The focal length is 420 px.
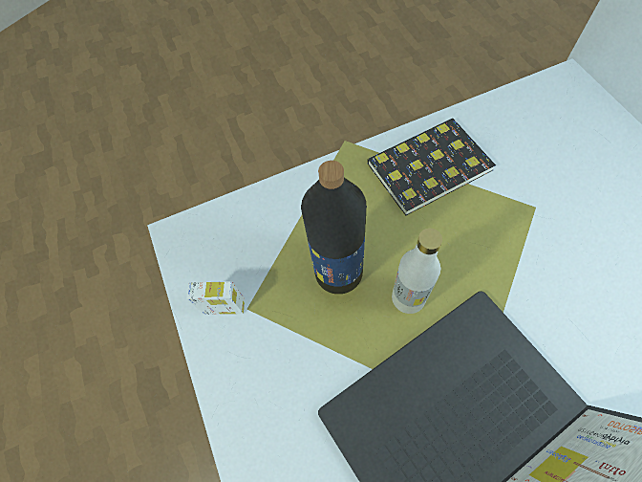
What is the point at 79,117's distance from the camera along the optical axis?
7.399 feet

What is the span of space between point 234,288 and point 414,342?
31.0cm

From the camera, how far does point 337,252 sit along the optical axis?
0.591 metres

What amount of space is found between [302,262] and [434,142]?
37.4 centimetres

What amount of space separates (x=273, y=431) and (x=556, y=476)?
39.8cm

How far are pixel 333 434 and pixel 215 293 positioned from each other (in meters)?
0.285

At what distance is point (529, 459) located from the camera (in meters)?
0.598

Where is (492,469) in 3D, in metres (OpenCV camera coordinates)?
(0.249, 0.331, 0.601)

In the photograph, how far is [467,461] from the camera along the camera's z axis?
0.606 meters

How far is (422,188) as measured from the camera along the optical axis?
32.05 inches

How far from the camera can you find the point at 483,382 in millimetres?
654

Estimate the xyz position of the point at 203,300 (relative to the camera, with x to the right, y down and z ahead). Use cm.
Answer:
(-18.8, 9.7, 67.9)

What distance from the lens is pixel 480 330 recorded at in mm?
690

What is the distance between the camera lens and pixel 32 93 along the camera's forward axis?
2359 millimetres

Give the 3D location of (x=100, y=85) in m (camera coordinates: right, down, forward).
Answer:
(-1.218, -0.859, 2.352)

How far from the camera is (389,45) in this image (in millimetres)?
2350

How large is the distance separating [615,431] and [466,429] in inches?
7.54
